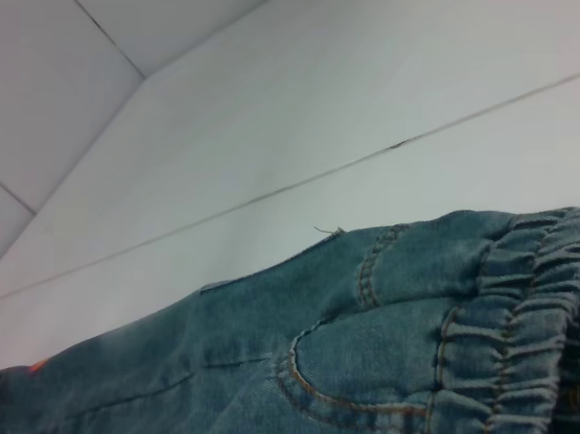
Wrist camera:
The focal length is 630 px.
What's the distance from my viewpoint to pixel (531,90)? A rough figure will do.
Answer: 40 centimeters
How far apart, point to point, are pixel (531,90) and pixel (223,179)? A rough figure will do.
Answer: 31 centimeters
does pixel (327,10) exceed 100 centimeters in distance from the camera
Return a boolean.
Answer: false
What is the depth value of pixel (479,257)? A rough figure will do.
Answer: 25 centimeters
